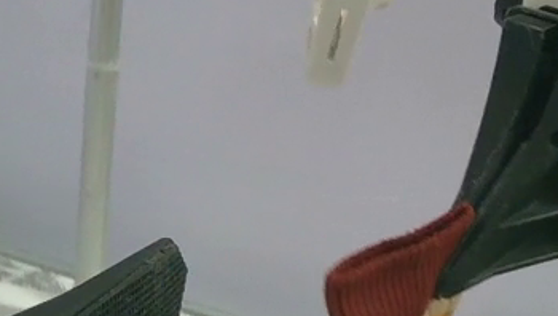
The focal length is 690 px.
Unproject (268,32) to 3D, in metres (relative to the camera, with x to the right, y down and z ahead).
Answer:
(-0.007, -0.120, 0.671)

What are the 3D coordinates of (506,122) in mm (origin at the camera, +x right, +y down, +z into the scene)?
(99, -16, 287)

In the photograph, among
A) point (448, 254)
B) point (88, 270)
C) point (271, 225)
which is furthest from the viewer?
point (271, 225)

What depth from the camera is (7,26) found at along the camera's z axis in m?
0.75

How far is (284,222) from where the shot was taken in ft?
2.40

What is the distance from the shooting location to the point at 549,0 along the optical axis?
0.962 ft

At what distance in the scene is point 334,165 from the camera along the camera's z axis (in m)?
0.70

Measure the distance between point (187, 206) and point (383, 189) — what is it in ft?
0.70

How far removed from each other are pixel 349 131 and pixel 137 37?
0.753ft

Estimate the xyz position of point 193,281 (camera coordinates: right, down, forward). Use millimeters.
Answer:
(-91, 138, 786)

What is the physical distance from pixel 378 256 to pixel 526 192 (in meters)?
0.08

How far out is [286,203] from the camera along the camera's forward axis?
28.51 inches

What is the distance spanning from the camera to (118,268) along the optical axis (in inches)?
5.11

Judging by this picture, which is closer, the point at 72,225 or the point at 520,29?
the point at 520,29

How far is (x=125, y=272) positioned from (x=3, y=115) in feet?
2.33

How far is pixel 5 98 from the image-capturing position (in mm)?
776

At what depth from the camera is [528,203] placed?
0.29 m

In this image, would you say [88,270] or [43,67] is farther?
[43,67]

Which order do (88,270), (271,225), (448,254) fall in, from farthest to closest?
(271,225) → (88,270) → (448,254)

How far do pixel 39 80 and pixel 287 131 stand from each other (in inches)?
10.50

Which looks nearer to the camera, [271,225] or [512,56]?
[512,56]

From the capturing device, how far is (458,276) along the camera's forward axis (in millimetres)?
277

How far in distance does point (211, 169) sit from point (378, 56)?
0.21 m
